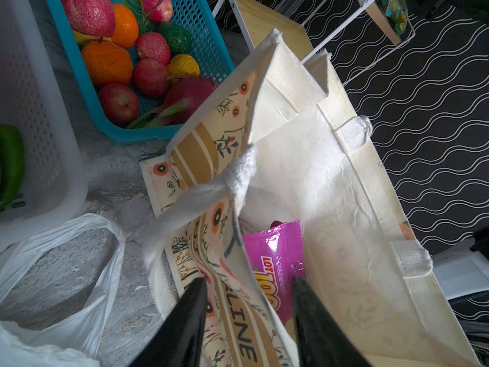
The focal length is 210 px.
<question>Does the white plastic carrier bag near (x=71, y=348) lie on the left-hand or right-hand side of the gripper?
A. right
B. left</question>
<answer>B</answer>
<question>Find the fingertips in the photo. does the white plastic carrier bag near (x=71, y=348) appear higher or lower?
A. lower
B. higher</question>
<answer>A</answer>
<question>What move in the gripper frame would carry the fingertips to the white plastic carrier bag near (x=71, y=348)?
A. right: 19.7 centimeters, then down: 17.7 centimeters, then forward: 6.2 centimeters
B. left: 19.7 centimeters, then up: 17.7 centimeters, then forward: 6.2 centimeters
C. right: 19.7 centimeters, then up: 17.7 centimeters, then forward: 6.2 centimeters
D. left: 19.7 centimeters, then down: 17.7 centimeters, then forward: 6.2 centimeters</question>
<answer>D</answer>
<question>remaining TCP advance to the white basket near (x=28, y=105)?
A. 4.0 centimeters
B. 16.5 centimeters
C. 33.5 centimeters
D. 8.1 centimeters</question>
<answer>B</answer>
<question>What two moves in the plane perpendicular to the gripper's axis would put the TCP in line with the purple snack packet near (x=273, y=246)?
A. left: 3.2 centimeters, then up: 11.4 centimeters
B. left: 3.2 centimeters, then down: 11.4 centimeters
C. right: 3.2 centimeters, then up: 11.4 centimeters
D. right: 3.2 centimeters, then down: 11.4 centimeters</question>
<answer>D</answer>
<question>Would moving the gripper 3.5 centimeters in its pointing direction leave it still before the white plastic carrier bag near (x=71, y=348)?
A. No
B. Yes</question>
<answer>B</answer>
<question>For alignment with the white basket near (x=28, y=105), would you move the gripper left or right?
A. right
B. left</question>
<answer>B</answer>
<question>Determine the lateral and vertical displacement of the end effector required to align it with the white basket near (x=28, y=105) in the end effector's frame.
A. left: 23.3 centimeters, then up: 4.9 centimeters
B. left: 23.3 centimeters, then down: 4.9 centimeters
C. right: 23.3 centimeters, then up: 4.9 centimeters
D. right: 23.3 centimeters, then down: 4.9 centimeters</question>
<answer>A</answer>
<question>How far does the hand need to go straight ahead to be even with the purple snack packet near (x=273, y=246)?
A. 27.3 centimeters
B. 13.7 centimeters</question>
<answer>B</answer>
